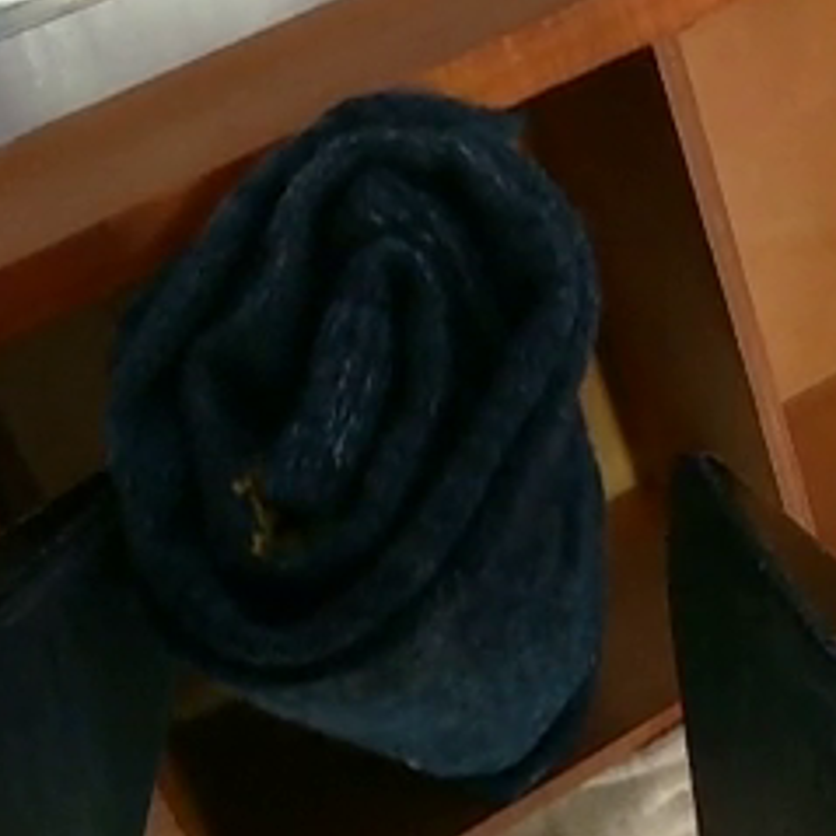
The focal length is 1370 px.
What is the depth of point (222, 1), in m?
0.176
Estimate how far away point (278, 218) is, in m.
0.122
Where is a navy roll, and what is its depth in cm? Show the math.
Location: (355, 470)
Opposite edges: (355, 103), (355, 743)
Apparent span = 743 - 103 = 640 px
True span ≈ 6.2 cm
Depth = focal length · true span / apparent span = 1370 · 6.2 / 640 = 13.3 cm
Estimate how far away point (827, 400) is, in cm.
20.9
